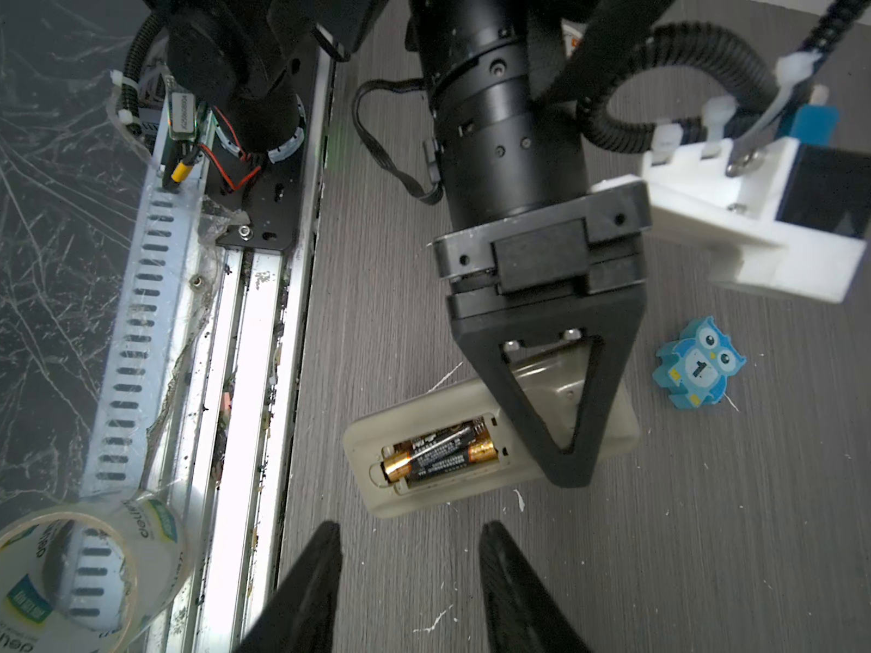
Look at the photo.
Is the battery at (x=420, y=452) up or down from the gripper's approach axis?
Down
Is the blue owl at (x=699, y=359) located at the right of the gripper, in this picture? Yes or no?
Yes
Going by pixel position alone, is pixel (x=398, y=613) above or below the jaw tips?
Below
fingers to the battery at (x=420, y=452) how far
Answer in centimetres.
Approx. 7.6 cm
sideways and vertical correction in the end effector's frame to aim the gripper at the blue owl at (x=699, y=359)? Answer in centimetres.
24.7 cm to the right, 7.2 cm down
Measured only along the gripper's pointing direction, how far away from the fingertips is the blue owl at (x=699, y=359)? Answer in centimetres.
Approx. 20.2 cm
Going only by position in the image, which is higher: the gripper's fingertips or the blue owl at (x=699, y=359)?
The blue owl at (x=699, y=359)
